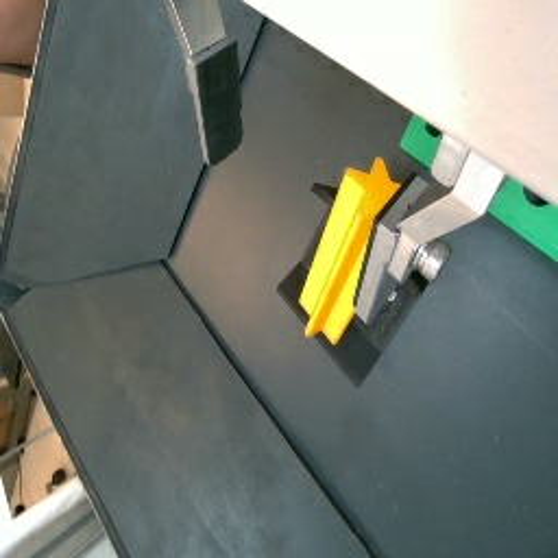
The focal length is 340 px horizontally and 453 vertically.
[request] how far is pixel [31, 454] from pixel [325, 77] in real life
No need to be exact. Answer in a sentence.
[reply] The real-world distance between pixel [325, 77] and pixel [31, 454] is approximately 287 centimetres.
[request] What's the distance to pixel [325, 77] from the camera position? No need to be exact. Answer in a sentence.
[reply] From where the picture was taken, pixel [325, 77] is about 37 centimetres away.
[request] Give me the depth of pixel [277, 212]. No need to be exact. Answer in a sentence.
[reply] Seen from the camera, pixel [277, 212] lies at a depth of 42 centimetres.
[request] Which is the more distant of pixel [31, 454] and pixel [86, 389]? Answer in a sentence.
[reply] Measured from the camera, the farther of pixel [31, 454] and pixel [86, 389] is pixel [31, 454].
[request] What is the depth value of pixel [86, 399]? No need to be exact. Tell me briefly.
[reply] From the lens, pixel [86, 399] is about 44 centimetres away.
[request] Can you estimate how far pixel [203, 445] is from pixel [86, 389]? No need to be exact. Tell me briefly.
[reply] The straight-line distance between pixel [86, 389] and pixel [203, 445] is 17 centimetres.
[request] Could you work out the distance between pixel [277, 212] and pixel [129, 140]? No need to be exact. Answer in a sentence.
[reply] The actual distance between pixel [277, 212] and pixel [129, 140] is close to 21 centimetres.
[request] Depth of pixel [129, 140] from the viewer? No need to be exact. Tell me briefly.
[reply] Pixel [129, 140] sits 44 centimetres from the camera.
